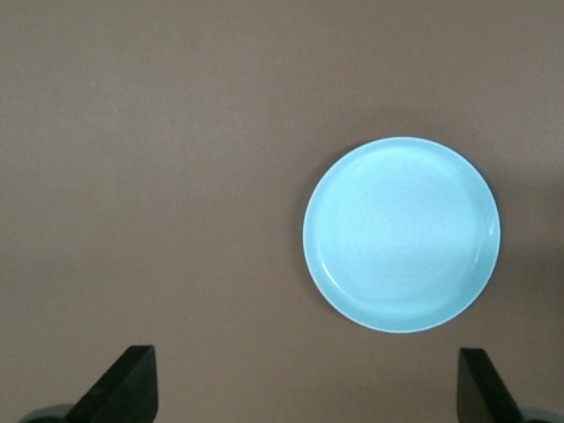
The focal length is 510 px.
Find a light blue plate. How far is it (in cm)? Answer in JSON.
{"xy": [401, 231], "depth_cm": 49.4}
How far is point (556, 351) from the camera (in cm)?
50.9
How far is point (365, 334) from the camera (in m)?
0.505
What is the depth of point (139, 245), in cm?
49.6
